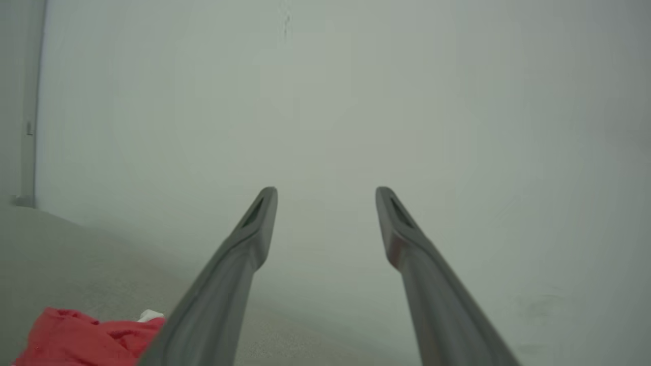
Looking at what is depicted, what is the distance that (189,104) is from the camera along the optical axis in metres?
0.59

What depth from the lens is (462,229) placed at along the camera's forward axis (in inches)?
19.58

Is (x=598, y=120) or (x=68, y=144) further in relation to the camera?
(x=68, y=144)

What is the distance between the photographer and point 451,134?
49.1cm

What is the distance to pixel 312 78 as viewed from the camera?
0.53 m

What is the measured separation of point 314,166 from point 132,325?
389 millimetres

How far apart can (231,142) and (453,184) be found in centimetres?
49.3

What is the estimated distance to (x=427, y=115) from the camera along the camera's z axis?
49.6 cm

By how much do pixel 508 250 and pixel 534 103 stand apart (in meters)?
0.29

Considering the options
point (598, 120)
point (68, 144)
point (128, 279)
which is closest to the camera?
point (128, 279)

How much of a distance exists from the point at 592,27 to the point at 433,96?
31.9 centimetres

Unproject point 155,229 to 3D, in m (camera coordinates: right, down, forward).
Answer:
(-0.439, 0.127, 0.634)

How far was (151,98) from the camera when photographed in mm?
606

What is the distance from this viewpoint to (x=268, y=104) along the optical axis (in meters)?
0.55

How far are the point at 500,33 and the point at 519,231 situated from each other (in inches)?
15.26

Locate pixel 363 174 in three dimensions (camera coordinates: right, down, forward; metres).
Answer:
(0.084, -0.012, 0.524)

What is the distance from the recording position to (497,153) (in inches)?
18.86

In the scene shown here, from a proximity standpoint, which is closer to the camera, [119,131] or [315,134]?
[315,134]

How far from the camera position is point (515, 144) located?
0.47m

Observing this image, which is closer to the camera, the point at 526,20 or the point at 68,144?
the point at 526,20

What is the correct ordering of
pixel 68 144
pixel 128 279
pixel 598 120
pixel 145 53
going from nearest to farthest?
1. pixel 128 279
2. pixel 598 120
3. pixel 145 53
4. pixel 68 144

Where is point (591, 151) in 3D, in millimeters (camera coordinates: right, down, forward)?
(518, -56, 451)

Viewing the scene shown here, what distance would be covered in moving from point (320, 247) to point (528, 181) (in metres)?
0.44
